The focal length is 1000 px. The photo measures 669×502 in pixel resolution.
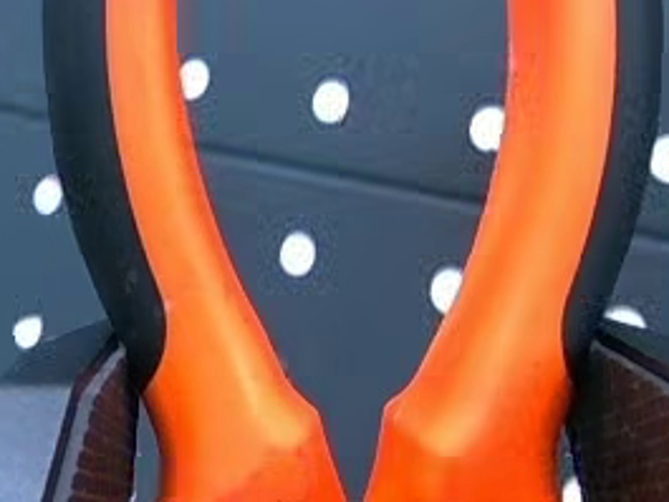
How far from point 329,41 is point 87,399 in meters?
0.091

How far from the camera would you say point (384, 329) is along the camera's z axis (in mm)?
149

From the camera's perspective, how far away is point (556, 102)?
0.087m

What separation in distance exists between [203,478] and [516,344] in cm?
2.9

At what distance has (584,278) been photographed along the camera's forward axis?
0.089m

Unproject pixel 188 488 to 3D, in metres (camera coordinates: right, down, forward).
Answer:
(-0.013, 0.021, 0.086)

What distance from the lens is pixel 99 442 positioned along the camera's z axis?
0.258ft

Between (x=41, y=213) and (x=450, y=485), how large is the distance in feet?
0.333

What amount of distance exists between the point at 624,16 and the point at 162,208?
43 millimetres

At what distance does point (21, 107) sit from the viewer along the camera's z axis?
168 mm

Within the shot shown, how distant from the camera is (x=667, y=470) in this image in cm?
7.9

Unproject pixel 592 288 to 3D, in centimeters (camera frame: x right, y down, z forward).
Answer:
(2.2, 0.3, 8.9)

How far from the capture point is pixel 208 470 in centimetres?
8.5

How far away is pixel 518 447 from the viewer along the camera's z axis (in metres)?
0.088

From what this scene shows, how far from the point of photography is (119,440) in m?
0.085

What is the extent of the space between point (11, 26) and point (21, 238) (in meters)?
0.038

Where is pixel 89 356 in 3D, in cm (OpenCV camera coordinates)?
(-2.1, 0.9, 8.3)
